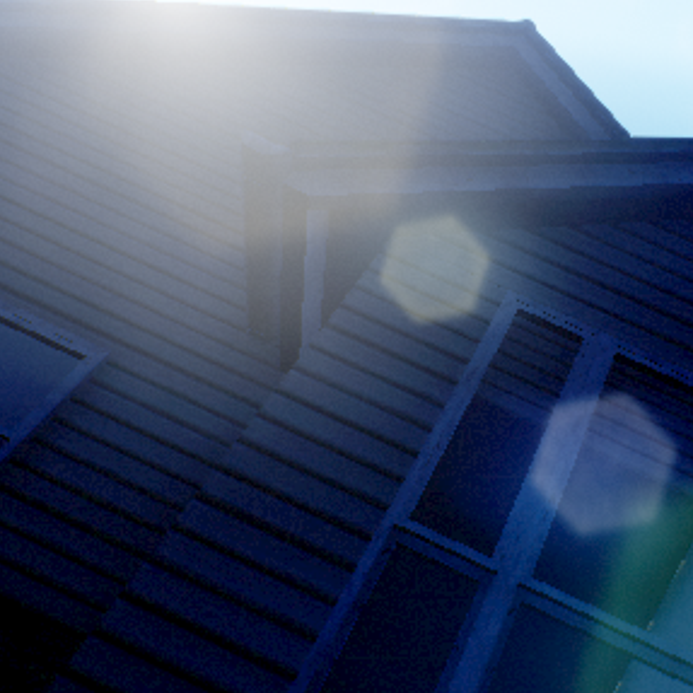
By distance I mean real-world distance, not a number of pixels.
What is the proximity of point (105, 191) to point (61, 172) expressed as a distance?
0.38 meters

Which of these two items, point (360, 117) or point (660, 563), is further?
point (660, 563)

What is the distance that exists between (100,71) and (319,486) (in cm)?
516

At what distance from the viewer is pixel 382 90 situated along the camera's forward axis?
7.68 m

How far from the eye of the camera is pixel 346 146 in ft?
14.2

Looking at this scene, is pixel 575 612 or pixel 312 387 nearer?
pixel 575 612

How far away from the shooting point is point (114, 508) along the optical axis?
4865mm

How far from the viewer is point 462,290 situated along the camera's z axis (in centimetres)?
458

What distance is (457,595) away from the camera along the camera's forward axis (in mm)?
12623

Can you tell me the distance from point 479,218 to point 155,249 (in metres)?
2.57

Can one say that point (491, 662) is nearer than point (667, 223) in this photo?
Yes

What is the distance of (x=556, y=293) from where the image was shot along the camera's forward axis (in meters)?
4.63

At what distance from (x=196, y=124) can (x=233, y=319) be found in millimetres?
2202

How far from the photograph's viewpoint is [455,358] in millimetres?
4261

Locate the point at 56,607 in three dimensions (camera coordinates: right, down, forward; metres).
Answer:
(-1.48, 1.38, 4.51)

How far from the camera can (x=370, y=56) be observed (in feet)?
25.6

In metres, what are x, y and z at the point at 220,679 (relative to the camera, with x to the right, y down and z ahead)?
(-0.46, 1.31, 3.20)

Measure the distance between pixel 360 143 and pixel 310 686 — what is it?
2.76m

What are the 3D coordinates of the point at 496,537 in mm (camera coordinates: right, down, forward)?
(2467, 3086, 12273)

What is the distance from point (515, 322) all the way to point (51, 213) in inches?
139

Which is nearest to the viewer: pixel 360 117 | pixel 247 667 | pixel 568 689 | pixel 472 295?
pixel 247 667

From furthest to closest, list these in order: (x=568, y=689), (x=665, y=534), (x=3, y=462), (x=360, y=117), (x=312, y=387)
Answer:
(x=568, y=689)
(x=665, y=534)
(x=360, y=117)
(x=3, y=462)
(x=312, y=387)

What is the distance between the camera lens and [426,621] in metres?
12.9
